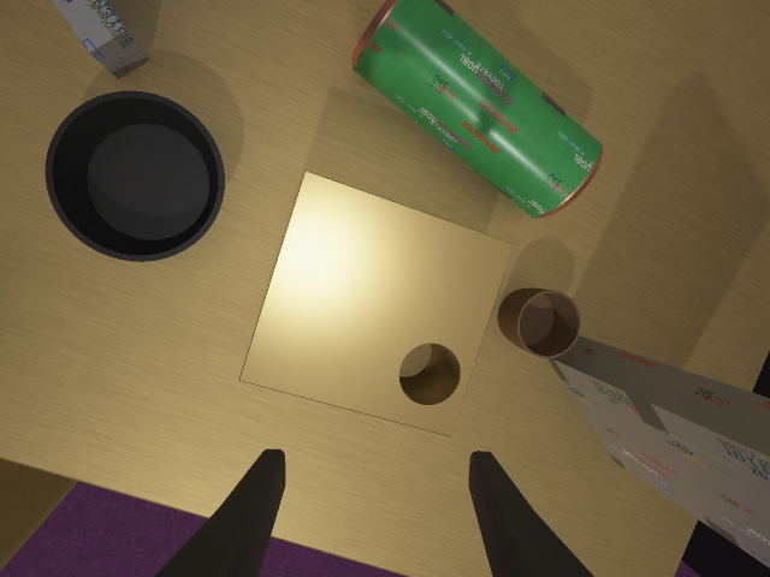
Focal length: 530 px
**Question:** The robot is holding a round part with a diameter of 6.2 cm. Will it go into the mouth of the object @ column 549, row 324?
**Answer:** no

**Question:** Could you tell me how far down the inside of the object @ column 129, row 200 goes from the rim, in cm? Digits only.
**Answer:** 2.2

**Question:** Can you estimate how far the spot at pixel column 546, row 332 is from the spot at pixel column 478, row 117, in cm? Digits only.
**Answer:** 13.8

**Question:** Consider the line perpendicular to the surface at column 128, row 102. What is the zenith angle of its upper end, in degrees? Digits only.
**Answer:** 73

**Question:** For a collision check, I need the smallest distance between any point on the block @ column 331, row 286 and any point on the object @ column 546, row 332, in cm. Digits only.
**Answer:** 2.5

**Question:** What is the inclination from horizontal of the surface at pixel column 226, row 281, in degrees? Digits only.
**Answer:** 0

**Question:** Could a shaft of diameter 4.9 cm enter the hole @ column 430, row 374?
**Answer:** no

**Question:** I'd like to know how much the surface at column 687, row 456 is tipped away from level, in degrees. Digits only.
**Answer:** 90

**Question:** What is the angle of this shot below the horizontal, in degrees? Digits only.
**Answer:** 79

